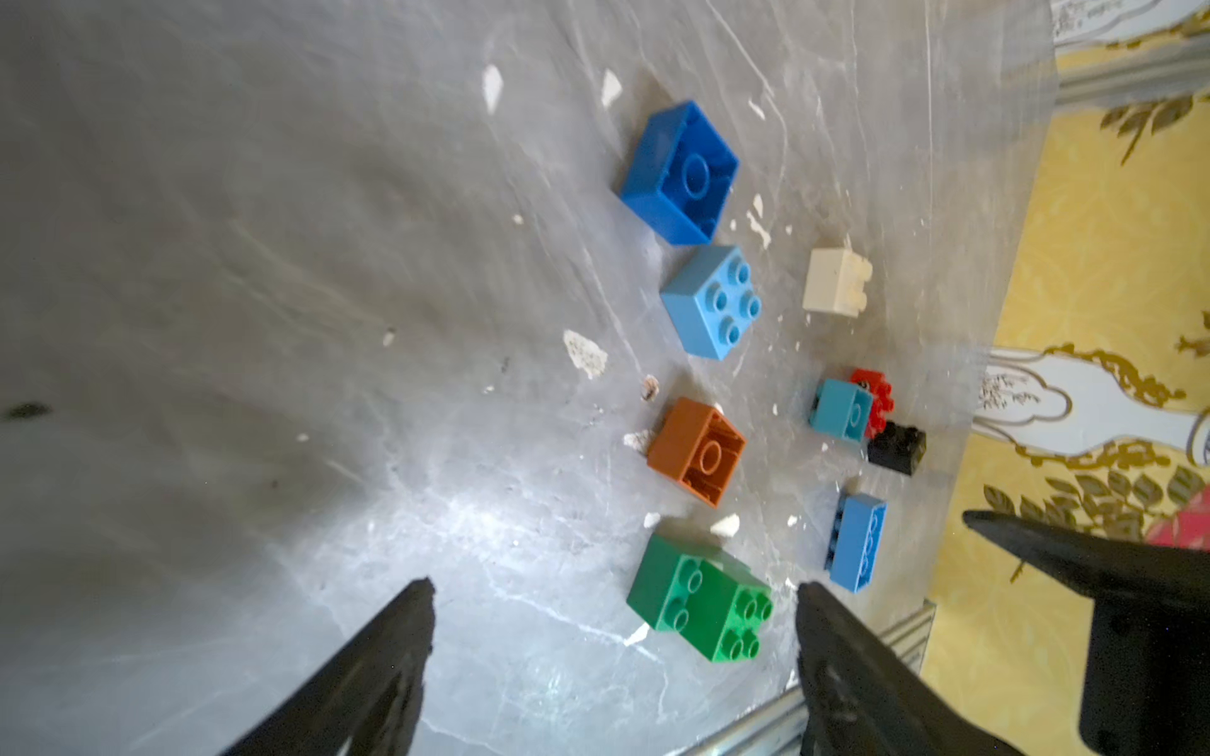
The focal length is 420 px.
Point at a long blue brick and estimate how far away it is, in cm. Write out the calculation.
Position in the image: (858, 550)
Endpoints: (844, 588), (865, 494)
Size in pixels = sqrt((865 - 844)^2 + (588 - 494)^2) = 96 px
Actual size: about 6.8 cm
Depth = focal length * actual size / size in pixels = 420 * 6.8 / 96 = 29.8 cm
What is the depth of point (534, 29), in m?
0.122
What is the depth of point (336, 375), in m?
0.106
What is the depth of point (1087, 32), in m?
0.548
